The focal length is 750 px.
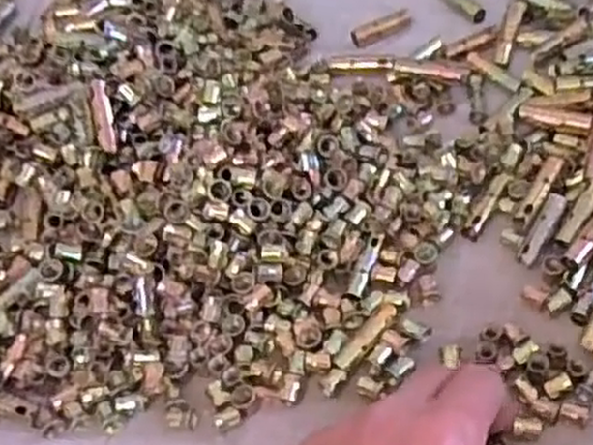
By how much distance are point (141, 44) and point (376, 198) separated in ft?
0.595

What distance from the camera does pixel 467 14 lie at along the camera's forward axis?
0.495 metres

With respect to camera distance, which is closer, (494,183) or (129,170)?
(494,183)

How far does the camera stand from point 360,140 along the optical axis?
437 millimetres

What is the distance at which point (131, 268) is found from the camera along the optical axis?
1.298 feet

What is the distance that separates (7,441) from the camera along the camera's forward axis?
1.215ft

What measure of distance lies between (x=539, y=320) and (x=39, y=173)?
29.6cm

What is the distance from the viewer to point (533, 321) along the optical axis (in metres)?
0.356

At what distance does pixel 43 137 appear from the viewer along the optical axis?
481mm

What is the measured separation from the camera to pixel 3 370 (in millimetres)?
390

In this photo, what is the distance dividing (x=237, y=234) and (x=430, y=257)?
0.100 m

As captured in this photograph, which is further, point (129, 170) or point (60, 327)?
point (129, 170)

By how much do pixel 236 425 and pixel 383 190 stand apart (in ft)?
0.477

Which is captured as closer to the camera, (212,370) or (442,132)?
(212,370)

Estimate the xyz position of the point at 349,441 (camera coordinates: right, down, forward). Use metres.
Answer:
(0.020, 0.084, 0.283)

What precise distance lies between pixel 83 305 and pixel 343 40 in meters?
0.244

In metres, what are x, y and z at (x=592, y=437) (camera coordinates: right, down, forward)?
(0.131, 0.096, 0.313)

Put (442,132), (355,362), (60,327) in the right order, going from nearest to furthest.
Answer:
(355,362)
(60,327)
(442,132)

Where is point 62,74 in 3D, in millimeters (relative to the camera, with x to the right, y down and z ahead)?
(-137, -87, 491)

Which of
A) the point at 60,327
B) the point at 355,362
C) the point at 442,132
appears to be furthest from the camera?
the point at 442,132

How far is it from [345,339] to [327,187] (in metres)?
0.090

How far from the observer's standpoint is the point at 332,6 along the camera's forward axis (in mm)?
537

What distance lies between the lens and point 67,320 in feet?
1.305
